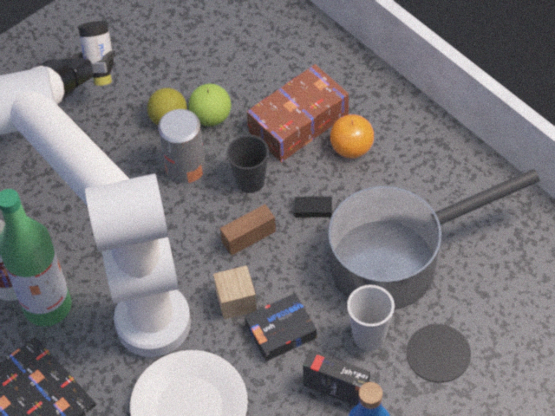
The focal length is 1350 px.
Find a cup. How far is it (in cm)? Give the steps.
Pixel: (248, 162)
Endpoints: (248, 135), (248, 192)
Span in the image = 192 - 135 = 57 px
Physical span ≈ 9.5 cm
Distance from the camera = focal length · physical span / span in the image = 1350 · 9.5 / 57 = 225.0 cm
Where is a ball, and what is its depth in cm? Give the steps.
Pixel: (164, 103)
Endpoints: (148, 113), (181, 94)
Span in the image = √((181 - 148)² + (113 - 94)²) = 38 px
Physical span ≈ 6.3 cm
Distance from the camera = focal length · physical span / span in the image = 1350 · 6.3 / 38 = 223.8 cm
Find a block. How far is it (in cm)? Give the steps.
Pixel: (248, 230)
Endpoints: (223, 243), (273, 216)
Span in the image = √((273 - 223)² + (243 - 216)²) = 57 px
Physical span ≈ 9.0 cm
Distance from the camera = focal length · physical span / span in the image = 1350 · 9.0 / 57 = 213.2 cm
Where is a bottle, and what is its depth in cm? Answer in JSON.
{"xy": [96, 47], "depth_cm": 219.8}
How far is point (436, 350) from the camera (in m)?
2.022
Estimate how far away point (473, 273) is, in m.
2.097
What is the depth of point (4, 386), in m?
2.006
